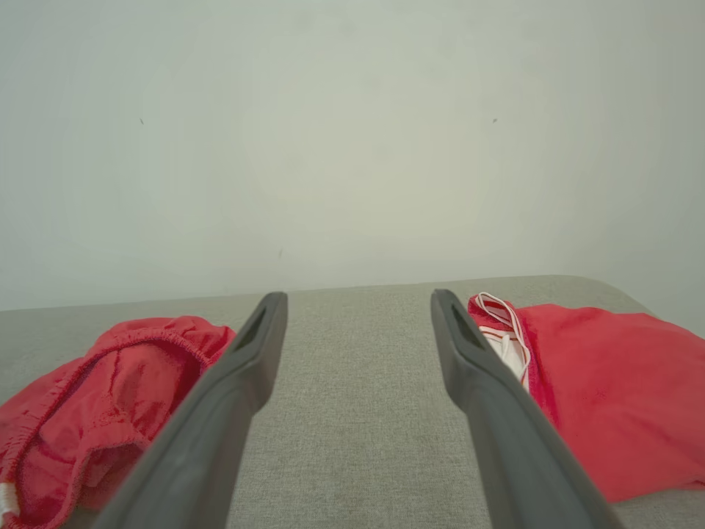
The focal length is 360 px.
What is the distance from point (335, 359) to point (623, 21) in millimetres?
650

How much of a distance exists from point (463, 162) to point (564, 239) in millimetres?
242

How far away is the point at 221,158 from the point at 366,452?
550 millimetres

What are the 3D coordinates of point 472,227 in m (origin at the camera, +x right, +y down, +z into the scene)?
(0.219, -0.068, 0.648)

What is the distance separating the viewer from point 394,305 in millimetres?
443

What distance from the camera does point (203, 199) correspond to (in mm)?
661

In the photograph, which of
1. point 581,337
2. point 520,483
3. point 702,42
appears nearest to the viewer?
point 520,483

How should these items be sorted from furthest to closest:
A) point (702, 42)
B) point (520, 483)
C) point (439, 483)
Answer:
1. point (702, 42)
2. point (439, 483)
3. point (520, 483)

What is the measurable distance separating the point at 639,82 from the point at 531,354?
1.783 feet

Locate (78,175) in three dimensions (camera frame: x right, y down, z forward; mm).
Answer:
(-484, -156, 660)

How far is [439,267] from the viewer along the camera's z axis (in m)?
0.681

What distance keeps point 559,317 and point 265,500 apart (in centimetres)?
28.4

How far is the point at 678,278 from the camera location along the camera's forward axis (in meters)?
0.656

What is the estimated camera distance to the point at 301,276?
70.4 centimetres

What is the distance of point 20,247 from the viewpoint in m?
0.715

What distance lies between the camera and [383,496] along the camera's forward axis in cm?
21.8

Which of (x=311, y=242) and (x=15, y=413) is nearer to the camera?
(x=15, y=413)

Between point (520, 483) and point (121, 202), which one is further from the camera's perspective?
point (121, 202)

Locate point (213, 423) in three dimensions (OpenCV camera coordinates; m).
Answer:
(-0.027, 0.031, 0.069)

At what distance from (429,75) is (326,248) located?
1.090 feet

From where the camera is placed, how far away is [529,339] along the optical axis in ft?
0.981

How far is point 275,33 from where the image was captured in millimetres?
566

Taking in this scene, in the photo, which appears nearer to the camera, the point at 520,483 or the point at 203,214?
the point at 520,483
